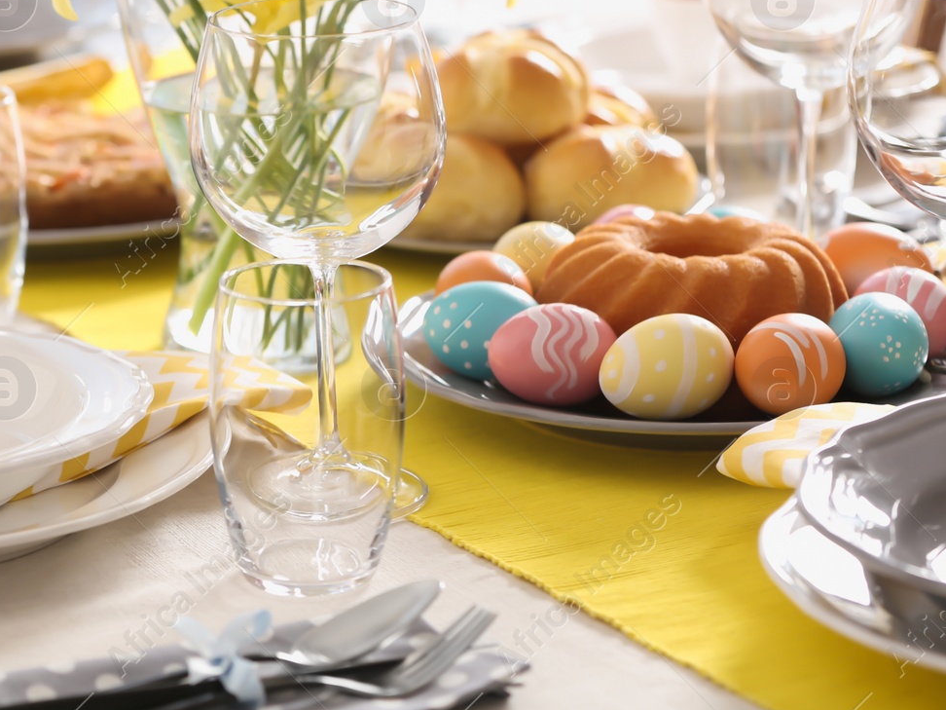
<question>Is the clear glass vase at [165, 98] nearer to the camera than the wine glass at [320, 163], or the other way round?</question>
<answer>the wine glass</answer>
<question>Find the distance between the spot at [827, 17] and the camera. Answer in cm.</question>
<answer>roughly 130.5 cm</answer>
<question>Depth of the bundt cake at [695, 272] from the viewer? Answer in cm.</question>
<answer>roughly 114.0 cm</answer>
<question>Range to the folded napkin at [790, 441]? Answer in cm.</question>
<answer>roughly 104.2 cm</answer>
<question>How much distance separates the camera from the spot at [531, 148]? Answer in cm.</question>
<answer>roughly 141.4 cm</answer>
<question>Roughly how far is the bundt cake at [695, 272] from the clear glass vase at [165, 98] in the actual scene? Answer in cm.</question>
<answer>roughly 30.5 cm</answer>
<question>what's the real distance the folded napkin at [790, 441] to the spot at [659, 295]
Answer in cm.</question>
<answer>roughly 12.1 cm</answer>
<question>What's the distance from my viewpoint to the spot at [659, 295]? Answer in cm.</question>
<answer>roughly 114.0 cm</answer>
